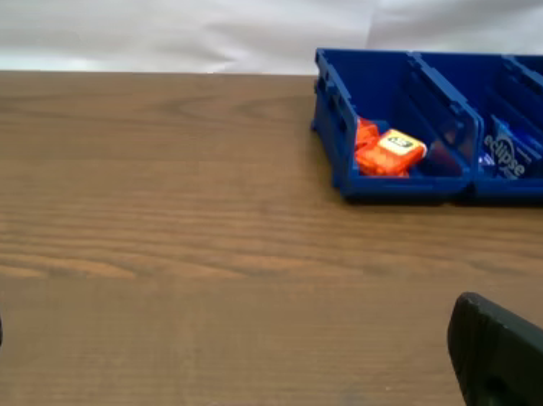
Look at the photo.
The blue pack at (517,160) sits 0.413 meters from the gripper's fingertips.
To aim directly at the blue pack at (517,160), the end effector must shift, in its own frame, down.
